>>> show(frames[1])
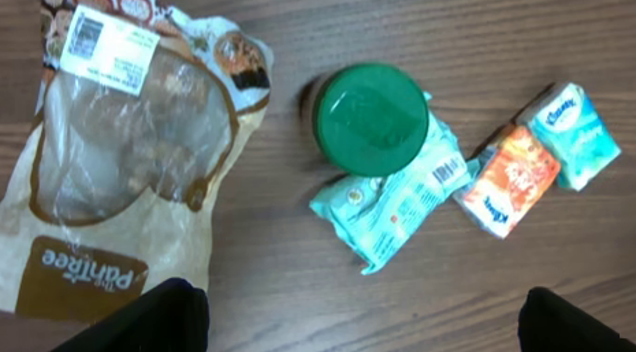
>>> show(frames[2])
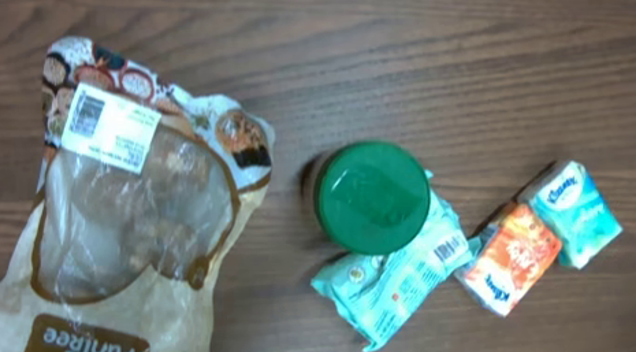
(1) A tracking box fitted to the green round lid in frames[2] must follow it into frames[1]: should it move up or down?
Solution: up
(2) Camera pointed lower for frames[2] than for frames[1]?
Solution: no
